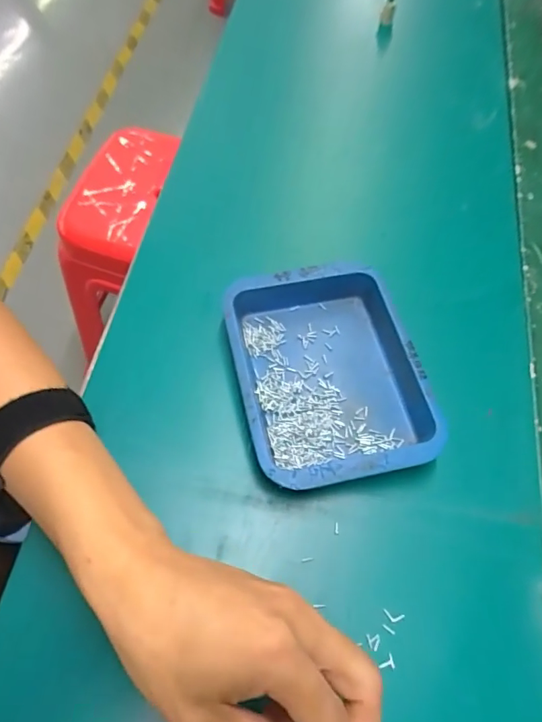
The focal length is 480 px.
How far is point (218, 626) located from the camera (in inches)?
7.21

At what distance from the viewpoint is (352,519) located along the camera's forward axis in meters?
0.291

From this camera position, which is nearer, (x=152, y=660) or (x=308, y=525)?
(x=152, y=660)

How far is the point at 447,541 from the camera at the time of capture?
28.9 cm

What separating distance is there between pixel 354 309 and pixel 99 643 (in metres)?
0.274

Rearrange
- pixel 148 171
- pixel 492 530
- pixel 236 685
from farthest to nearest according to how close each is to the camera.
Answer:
pixel 148 171 → pixel 492 530 → pixel 236 685

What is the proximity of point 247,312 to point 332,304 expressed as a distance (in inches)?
2.51

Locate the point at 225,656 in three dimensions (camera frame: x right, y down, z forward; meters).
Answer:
(-0.017, 0.115, 0.177)

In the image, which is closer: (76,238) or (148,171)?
(76,238)

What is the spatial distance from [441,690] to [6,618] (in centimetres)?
24.2

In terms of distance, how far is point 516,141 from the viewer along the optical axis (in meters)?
0.473

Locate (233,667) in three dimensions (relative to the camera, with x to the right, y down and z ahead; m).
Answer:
(-0.014, 0.118, 0.176)

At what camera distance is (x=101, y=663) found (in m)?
0.258

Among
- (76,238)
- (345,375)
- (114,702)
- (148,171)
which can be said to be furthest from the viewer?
(148,171)

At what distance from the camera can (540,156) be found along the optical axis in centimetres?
46.5

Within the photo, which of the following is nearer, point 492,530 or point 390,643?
point 390,643

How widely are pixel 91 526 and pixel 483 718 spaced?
227mm

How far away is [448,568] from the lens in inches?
11.11

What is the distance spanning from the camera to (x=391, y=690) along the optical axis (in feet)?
0.814

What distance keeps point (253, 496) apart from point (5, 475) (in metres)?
0.139

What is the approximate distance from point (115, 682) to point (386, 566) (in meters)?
0.168

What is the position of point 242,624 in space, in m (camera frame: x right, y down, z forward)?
(-0.011, 0.106, 0.184)

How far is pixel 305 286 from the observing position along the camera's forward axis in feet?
1.168
